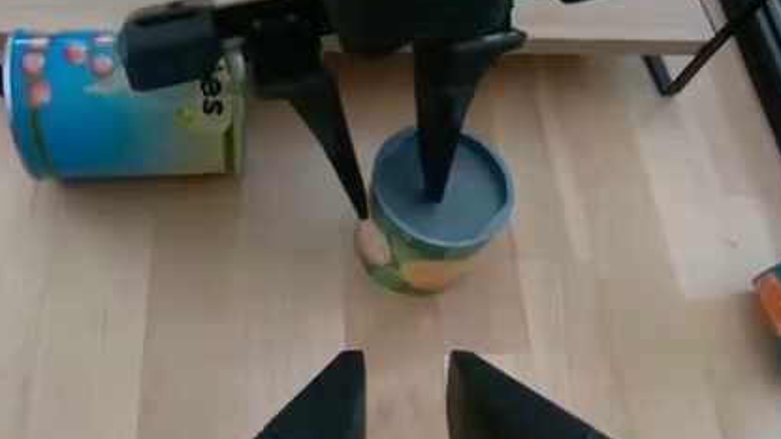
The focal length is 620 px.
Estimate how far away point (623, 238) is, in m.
0.345
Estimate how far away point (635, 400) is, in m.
0.306
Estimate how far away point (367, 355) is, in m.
0.295
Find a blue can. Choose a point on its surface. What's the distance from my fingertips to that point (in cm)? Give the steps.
Where the fingertips would meet: pixel (416, 394), depth ≈ 10.9 cm
Blue can: pixel (96, 129), depth ≈ 26.4 cm
Ahead = object depth - fingertip depth = 26.4 - 10.9 = 15.5 cm
Right of the fingertips ≈ -12.2 cm
Down from the fingertips ≈ -8.7 cm
Distance = √(ahead² + right² + down²) = √(15.5² + (-12.2)² + (-8.7)²) = 21.6 cm
